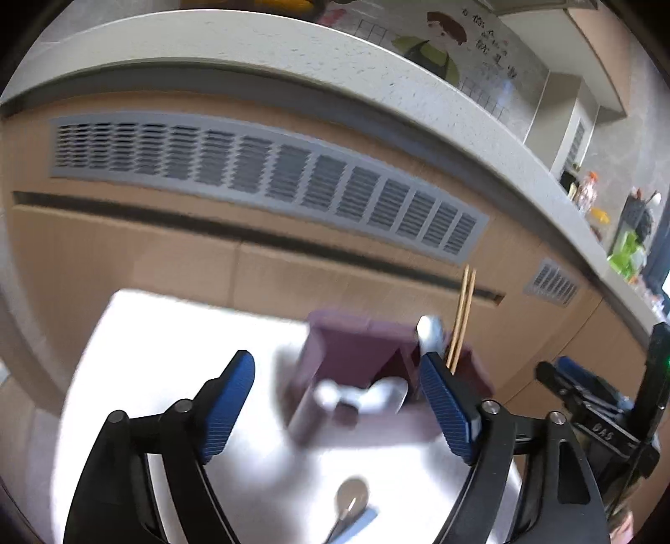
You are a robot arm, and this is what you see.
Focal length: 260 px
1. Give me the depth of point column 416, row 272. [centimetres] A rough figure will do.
About 34 cm.
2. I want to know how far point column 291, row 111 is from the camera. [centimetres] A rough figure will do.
About 19 cm.
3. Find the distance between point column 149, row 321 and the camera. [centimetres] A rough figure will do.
About 24 cm.
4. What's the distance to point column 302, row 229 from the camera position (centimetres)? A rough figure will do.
About 27 cm.
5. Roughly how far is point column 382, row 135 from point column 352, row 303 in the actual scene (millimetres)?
About 214 mm.
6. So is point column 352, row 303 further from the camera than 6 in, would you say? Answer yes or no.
Yes.
